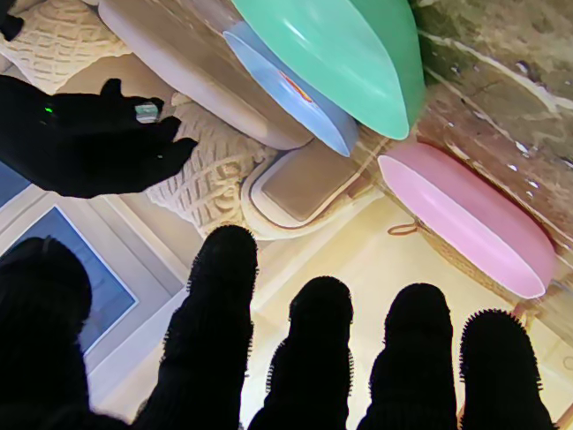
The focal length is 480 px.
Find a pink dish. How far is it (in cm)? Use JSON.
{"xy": [448, 197], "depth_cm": 26.8}
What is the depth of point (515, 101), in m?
0.18
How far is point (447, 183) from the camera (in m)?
0.27
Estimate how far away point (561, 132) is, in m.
0.17
